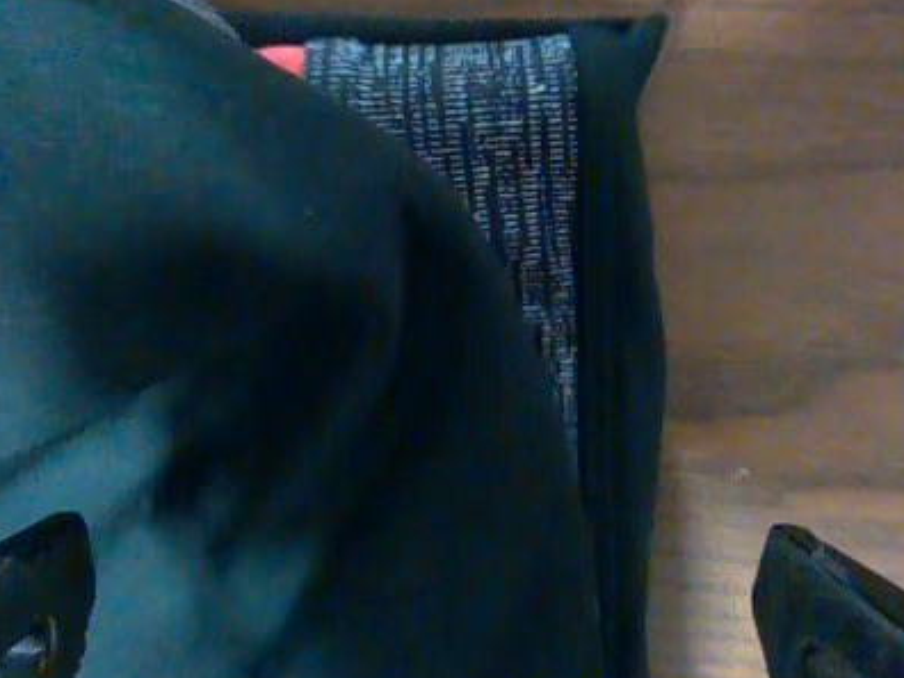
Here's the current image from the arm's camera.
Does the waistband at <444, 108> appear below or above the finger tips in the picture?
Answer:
above
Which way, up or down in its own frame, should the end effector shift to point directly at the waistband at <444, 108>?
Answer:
up
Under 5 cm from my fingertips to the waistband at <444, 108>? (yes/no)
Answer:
no
